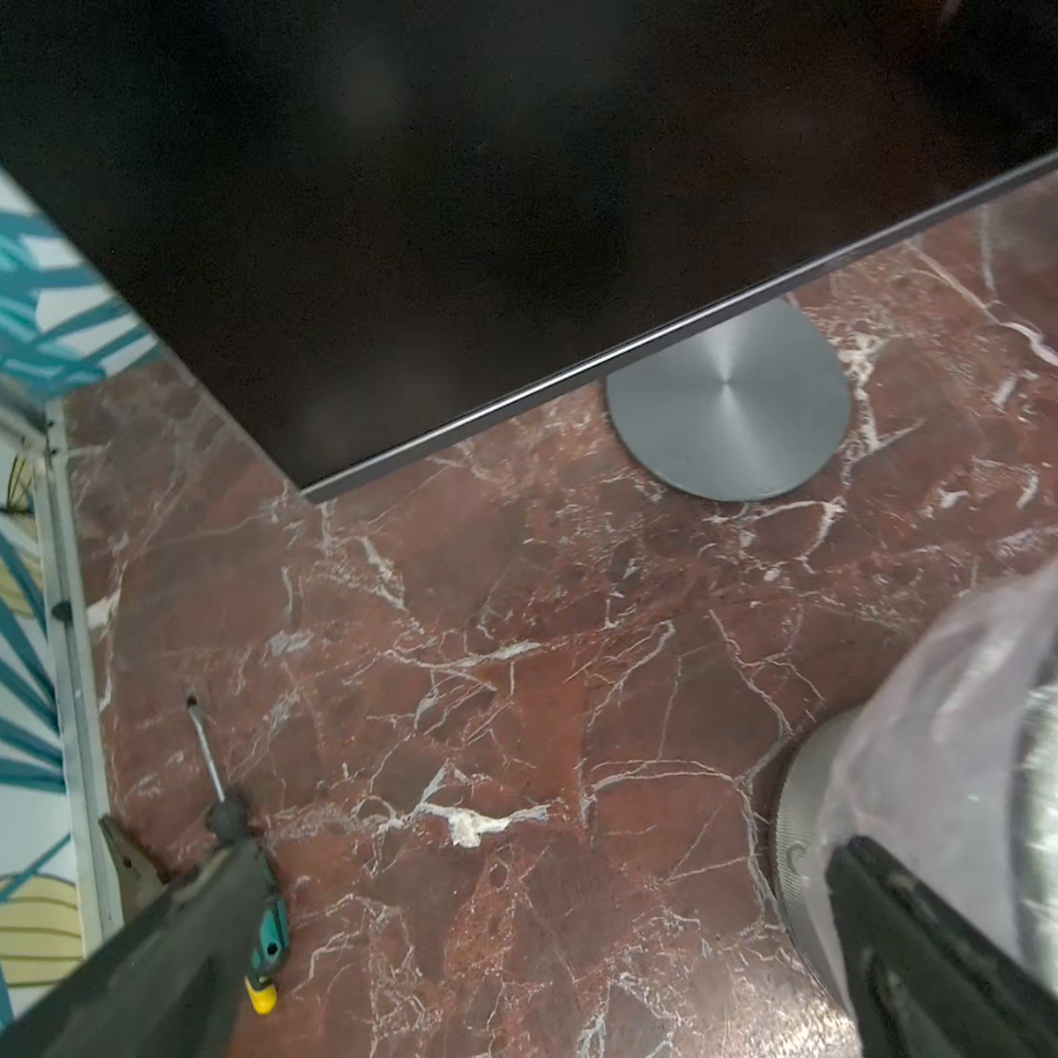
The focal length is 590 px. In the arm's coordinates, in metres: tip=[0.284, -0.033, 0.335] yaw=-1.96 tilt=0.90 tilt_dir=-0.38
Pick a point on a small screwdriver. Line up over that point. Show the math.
Small screwdriver: pixel (224, 821)
Spot straight below the gripper: (554, 826)
Offset right in the picture ≈ -0.211 m
Offset up in the picture ≈ 0.004 m
Picture right, in the arm's axes = (cos(yaw), sin(yaw)) = (cos(-1.96), sin(-1.96)) = (-0.379, -0.925)
Picture up, in the arm's axes = (-sin(yaw), cos(yaw)) = (0.925, -0.379)
Move = offset right × picture right + offset up × picture up = -0.211 × (-0.379, -0.925) + 0.004 × (0.925, -0.379) = (0.084, 0.194) m
Goal = tip + move = (0.284, -0.033) + (0.084, 0.194) = (0.368, 0.161) m
Distance to move = √(0.084² + 0.194²) = 0.211 m
Lined up before the move (within 0.02 m)? 0.211 ≥ 0.02, so no
